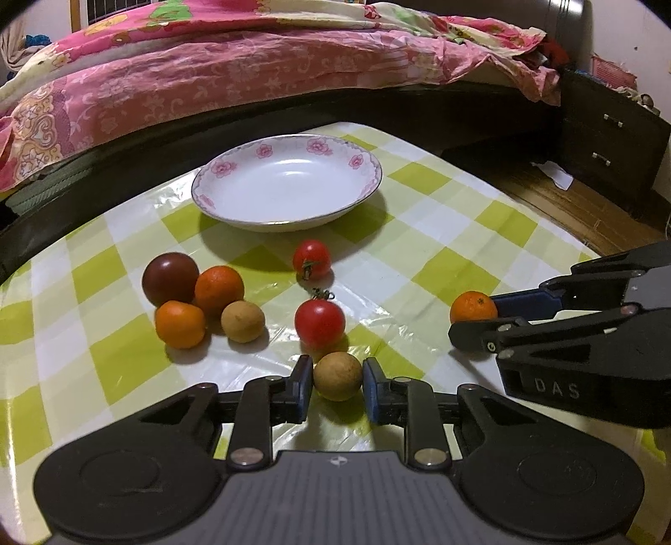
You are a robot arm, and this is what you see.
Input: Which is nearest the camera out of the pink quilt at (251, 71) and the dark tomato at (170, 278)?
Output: Should be the dark tomato.
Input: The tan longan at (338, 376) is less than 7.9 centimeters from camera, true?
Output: No.
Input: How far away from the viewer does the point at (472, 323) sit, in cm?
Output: I'd estimate 15.7 centimeters.
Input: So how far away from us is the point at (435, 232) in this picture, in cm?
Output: Looks like 26.4 centimeters.
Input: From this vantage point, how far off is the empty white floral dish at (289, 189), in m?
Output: The depth is 0.298 meters.
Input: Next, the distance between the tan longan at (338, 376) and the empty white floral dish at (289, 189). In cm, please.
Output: Approximately 21.9 centimeters.
